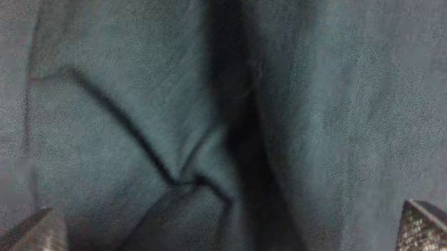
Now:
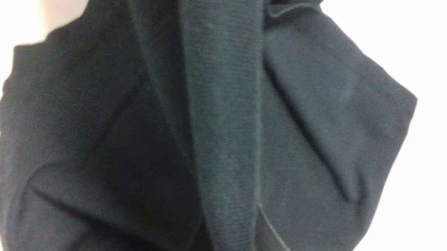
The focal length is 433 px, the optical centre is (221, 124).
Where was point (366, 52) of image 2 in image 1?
out of view
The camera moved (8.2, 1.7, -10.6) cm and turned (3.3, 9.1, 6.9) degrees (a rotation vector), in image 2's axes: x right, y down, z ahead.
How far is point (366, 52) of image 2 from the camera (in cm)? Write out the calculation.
Match in image 1: out of view, so can't triangulate
Depth by eye ≈ 37.5 cm
